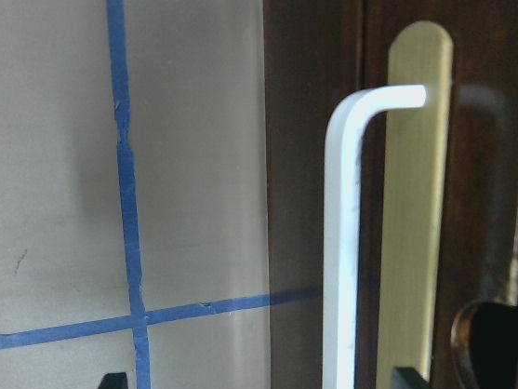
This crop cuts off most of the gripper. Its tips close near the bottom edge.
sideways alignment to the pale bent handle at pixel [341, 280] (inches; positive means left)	-1.2
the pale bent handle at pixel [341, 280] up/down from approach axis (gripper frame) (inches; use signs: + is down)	-1.5
